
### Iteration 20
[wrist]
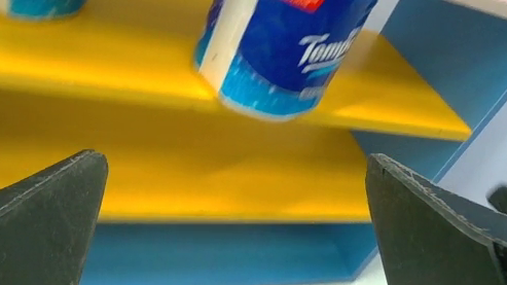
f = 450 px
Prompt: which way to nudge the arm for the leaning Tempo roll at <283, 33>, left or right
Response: Right


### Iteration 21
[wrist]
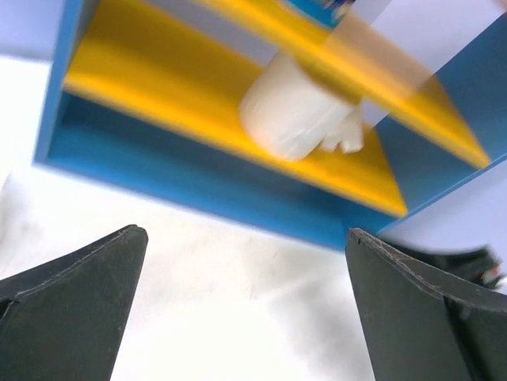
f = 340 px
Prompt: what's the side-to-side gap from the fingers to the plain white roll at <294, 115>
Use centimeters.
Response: Right: 4.5 cm


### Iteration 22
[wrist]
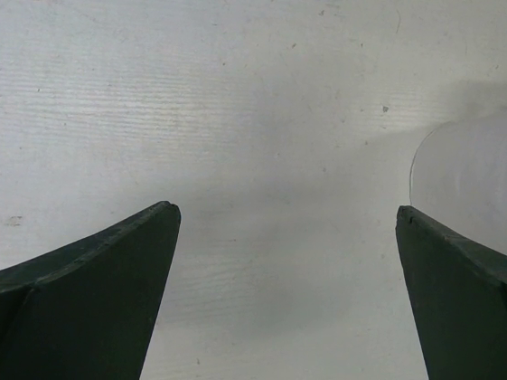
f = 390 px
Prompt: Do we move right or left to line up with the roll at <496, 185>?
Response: Right

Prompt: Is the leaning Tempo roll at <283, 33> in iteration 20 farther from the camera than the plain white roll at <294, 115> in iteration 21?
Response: No

